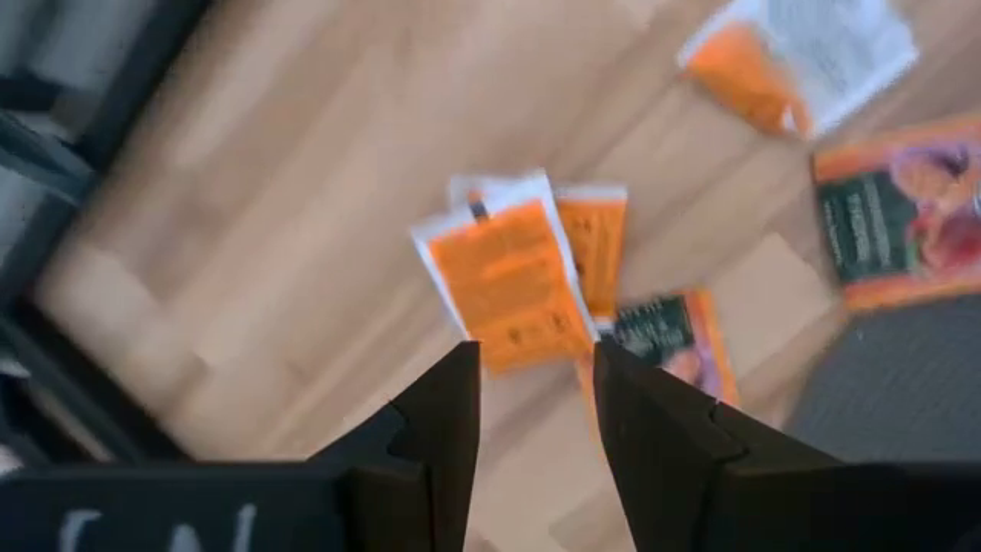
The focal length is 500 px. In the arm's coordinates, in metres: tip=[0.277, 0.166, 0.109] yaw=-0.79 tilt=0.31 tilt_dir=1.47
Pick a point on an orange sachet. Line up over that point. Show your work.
Orange sachet: at (509, 289)
Going straight down, the gripper lands at: (568, 296)
Error right in the picture ≈ -0.025 m
Error up in the picture ≈ 0.003 m
Picture right, in the arm's axes = (cos(yaw), sin(yaw)) = (cos(-0.79), sin(-0.79)) = (0.704, -0.710)
Picture up, in the arm's axes = (-sin(yaw), cos(yaw)) = (0.710, 0.704)
Move = error right × picture right + error up × picture up = -0.025 × (0.704, -0.710) + 0.003 × (0.710, 0.704) = (-0.015, 0.020) m
New position = tip + move = (0.277, 0.166) + (-0.015, 0.020) = (0.262, 0.186) m
Length of the move = √((-0.015)² + 0.020²) = 0.025 m
Lined up before the move (within 0.02 m)? 0.025 ≥ 0.02, so no
